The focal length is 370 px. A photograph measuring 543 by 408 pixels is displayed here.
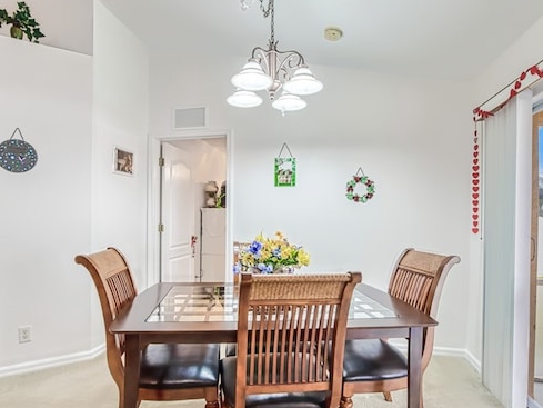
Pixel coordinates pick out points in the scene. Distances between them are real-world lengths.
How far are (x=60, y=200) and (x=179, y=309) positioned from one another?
172 cm

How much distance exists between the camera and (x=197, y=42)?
140 inches

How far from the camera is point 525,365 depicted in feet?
7.58

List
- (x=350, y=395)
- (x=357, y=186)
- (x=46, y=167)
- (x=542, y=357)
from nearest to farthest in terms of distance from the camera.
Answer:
(x=350, y=395)
(x=542, y=357)
(x=46, y=167)
(x=357, y=186)

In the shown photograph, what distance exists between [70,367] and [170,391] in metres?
1.70

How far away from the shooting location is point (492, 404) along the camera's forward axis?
94.9 inches

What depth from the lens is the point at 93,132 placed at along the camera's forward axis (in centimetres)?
306

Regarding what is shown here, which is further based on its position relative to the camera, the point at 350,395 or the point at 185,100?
the point at 185,100

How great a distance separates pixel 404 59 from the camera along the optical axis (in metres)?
3.07

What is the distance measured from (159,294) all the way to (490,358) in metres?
2.28

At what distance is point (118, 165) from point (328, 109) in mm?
2030

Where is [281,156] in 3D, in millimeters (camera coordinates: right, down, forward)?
(94, -461, 3617)

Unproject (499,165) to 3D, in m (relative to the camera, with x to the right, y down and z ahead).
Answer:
(1.52, -0.26, 2.51)

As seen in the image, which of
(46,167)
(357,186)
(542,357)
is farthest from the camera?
(357,186)

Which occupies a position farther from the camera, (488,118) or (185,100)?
(185,100)

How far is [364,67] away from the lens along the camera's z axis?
3.39 meters

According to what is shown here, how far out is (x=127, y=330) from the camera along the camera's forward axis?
1.51 m

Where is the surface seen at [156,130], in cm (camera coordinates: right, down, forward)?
(-122, -77, 391)

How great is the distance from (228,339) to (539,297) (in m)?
2.10

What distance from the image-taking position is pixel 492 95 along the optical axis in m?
2.81

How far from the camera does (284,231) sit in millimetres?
3599

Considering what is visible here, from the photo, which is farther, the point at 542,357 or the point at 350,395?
the point at 542,357

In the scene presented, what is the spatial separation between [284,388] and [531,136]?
210cm
